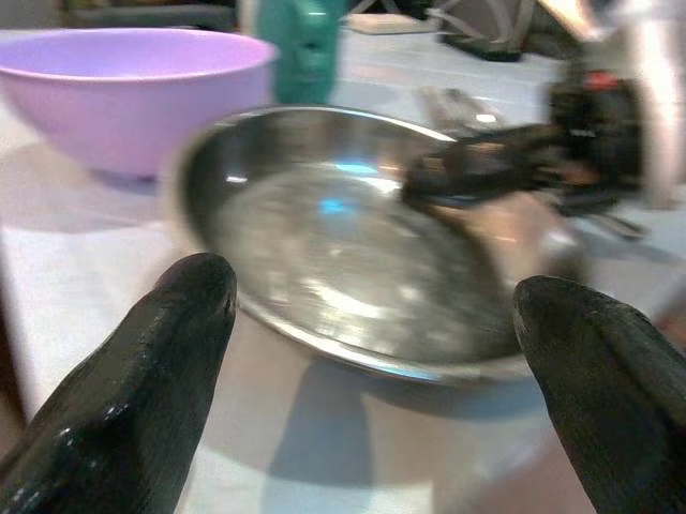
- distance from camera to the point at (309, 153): 23 cm
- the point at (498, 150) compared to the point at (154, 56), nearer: the point at (498, 150)
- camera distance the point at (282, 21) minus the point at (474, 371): 19 cm
